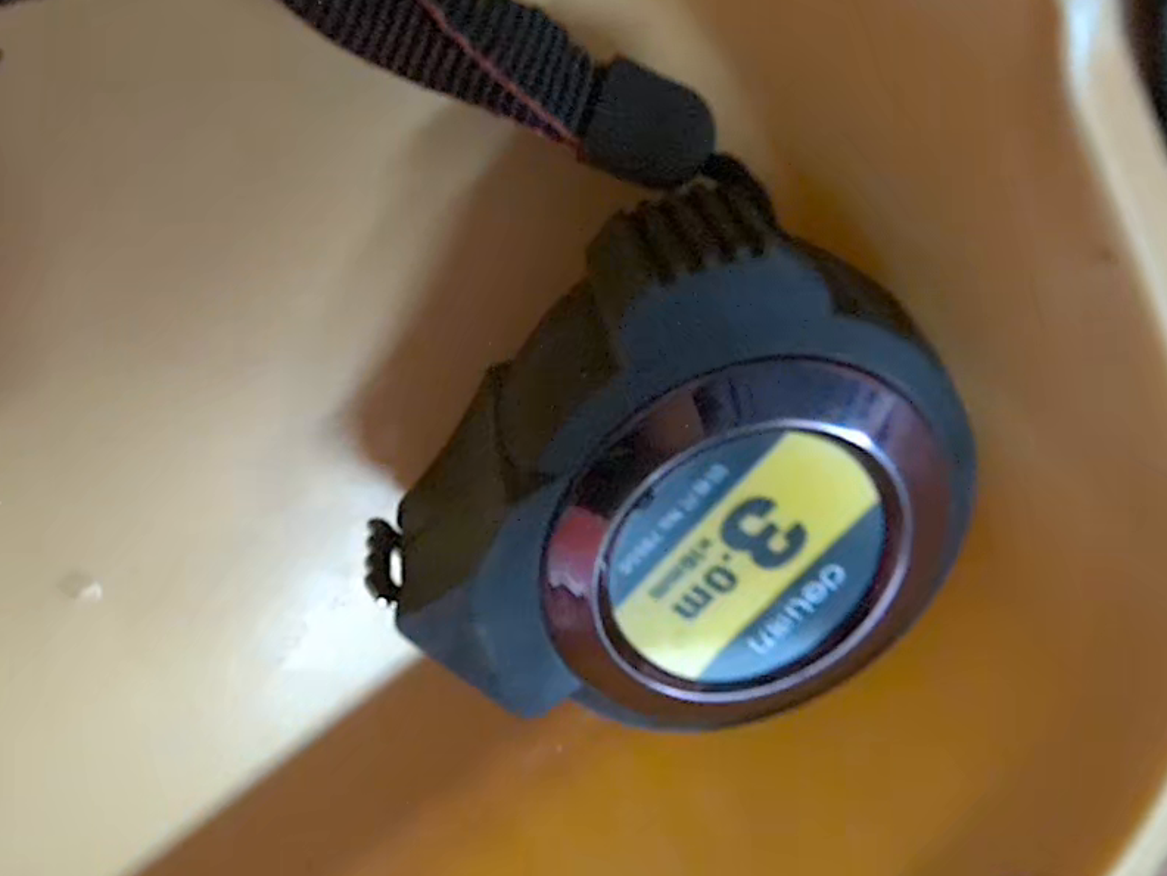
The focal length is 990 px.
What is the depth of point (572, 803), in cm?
15.8
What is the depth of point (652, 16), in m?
0.133
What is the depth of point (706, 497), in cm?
11.3
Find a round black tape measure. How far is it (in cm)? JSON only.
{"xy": [680, 531], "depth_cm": 11.5}
